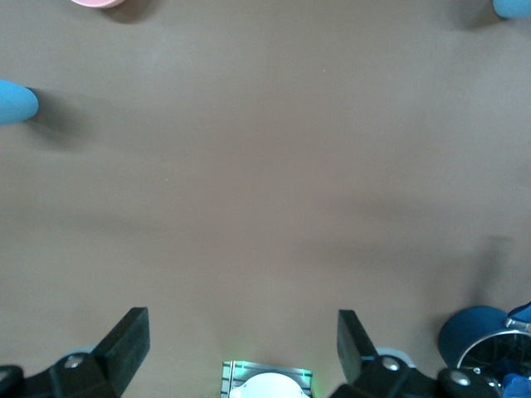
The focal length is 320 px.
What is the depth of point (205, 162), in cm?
58.1
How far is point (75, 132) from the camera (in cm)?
57.6
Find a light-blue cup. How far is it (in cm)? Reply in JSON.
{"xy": [19, 103], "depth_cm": 51.2}
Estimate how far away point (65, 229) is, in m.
0.631
